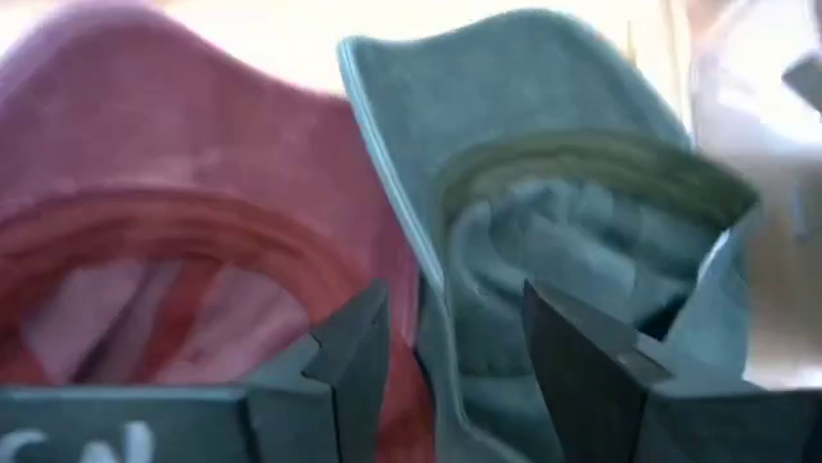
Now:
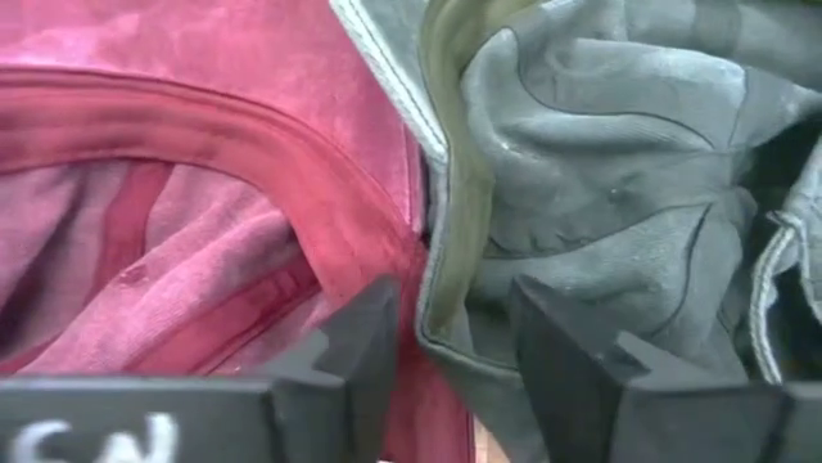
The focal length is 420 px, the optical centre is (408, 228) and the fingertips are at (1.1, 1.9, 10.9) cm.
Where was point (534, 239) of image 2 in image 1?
[490, 363]
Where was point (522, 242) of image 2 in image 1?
[481, 364]
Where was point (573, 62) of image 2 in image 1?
[529, 232]
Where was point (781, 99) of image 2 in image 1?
[657, 292]
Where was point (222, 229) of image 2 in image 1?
[260, 324]
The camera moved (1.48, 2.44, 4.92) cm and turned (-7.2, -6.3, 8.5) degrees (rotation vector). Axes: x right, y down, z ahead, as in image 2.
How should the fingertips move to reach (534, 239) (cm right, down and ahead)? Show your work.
Same point in image 1: (490, 363)
Lens distortion: small
With the camera's turn undone = (490, 363) rotated by (7.2, 6.3, -8.5) degrees = (551, 293)
Disparity in y = 293 - 239 = 54 px
Pixels from centre = 293 - 228 = 65 px
Depth = (focal length * move down - pixels from centre * move ahead) / disparity = (420 * 2.44 - 65 * 4.92) / 54 = (1024.8 - 319.8) / 54 = 705 / 54 = 13.1 cm
Right of the camera = (x - centre x) * depth / focal length = (534 - 408) * 13.1 / 420 = 3.9 cm
Down from the camera = (y - centre y) * depth / focal length = (239 - 228) * 13.1 / 420 = 0.3 cm
From the fingertips = (right, down, depth) - fingertips = (3.9, 0.3, 13.1) - (1.1, 1.9, 10.9) = (2.8, -1.6, 2.2) cm
Between the fingers? no
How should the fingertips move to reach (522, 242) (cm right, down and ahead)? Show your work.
Same point in image 1: (481, 364)
Lens distortion: small
With the camera's turn undone = (481, 364) rotated by (7.2, 6.3, -8.5) degrees = (542, 295)
Disparity in y = 295 - 242 = 53 px
Pixels from centre = 295 - 228 = 67 px
Depth = (focal length * move down - pixels from centre * move ahead) / disparity = (420 * 2.44 - 67 * 4.92) / 53 = (1024.8 - 329.64) / 53 = 695.16 / 53 = 13.1 cm
Right of the camera = (x - centre x) * depth / focal length = (522 - 408) * 13.1 / 420 = 3.6 cm
Down from the camera = (y - centre y) * depth / focal length = (242 - 228) * 13.1 / 420 = 0.4 cm
From the fingertips = (right, down, depth) - fingertips = (3.6, 0.4, 13.1) - (1.1, 1.9, 10.9) = (2.5, -1.5, 2.2) cm
Between the fingers? no
